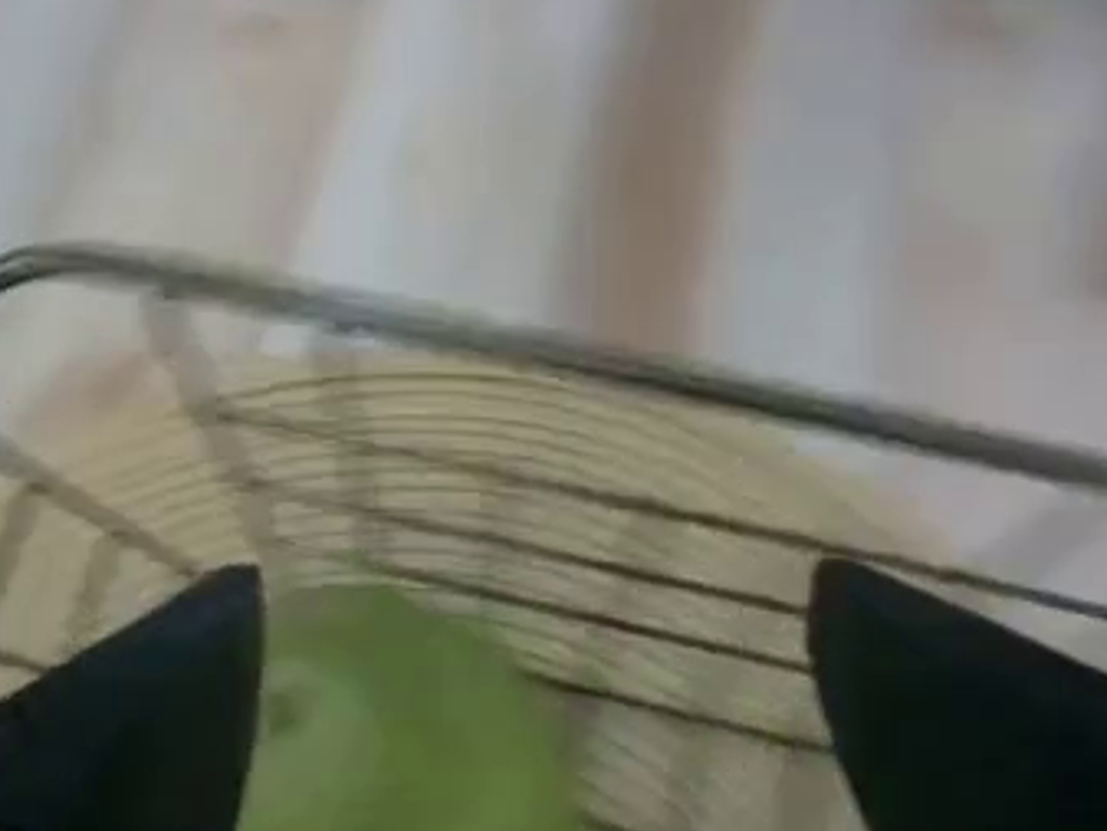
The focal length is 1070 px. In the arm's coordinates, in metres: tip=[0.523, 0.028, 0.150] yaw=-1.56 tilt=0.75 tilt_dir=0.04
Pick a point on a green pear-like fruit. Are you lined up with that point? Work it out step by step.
Green pear-like fruit: pixel (376, 793)
Going straight down, the gripper lands at: (511, 730)
Gap right in the image ≈ -0.023 m
Gap up in the image ≈ -0.012 m
Image right, in the arm's axes = (cos(yaw), sin(yaw)) = (cos(-1.56), sin(-1.56)) = (0.011, -1.000)
Image up, in the arm's axes = (-sin(yaw), cos(yaw)) = (1.000, 0.011)
Move = gap right × image right + gap up × image up = -0.023 × (0.011, -1.000) + (-0.012) × (1.000, 0.011) = (-0.012, 0.023) m
Target = tip + move = (0.523, 0.028) + (-0.012, 0.023) = (0.511, 0.051) m
Distance to move = √((-0.012)² + 0.023²) = 0.026 m
Lined up (within 0.02 m)? 0.026 ≥ 0.02, so no
